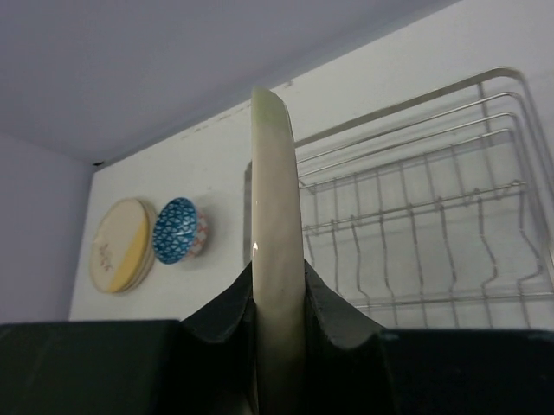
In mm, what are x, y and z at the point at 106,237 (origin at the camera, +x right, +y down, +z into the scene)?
(-387, 54, 739)

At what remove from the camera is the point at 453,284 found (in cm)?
37.0

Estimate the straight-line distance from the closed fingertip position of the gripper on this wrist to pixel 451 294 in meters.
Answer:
0.295

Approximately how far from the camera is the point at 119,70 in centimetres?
61.4

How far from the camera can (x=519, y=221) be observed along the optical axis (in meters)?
0.350

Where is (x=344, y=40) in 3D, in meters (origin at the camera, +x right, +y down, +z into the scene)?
(0.097, -0.279, 0.545)

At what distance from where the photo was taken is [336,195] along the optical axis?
1.584ft

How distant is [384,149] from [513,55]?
0.179 m

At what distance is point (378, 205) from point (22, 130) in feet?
2.819

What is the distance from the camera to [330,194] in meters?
0.488

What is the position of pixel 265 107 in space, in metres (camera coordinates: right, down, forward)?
(-0.006, -0.036, 0.118)

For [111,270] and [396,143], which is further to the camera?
[111,270]

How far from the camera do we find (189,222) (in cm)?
62.6

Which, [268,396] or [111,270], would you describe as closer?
[268,396]

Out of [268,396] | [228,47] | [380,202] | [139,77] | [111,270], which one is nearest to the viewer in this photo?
[268,396]

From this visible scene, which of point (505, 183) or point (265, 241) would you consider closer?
point (265, 241)

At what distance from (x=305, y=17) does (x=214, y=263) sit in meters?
0.416

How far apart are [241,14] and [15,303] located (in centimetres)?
79.5

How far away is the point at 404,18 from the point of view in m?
0.501

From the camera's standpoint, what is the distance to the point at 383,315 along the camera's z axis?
404 millimetres

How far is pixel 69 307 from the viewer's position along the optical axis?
0.864 m

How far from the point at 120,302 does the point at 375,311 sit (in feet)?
1.810

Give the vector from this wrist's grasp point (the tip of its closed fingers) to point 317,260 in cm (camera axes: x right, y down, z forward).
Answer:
(4.8, 4.8, 32.4)

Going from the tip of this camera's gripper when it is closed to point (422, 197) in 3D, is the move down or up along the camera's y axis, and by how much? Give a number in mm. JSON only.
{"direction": "up", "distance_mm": 36}

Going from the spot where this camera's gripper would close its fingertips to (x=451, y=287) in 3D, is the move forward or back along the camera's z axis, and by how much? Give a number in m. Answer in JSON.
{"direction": "forward", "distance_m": 0.221}

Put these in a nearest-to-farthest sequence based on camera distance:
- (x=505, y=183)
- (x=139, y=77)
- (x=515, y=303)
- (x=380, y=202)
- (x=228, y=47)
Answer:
1. (x=515, y=303)
2. (x=505, y=183)
3. (x=380, y=202)
4. (x=228, y=47)
5. (x=139, y=77)

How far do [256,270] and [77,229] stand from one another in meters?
0.989
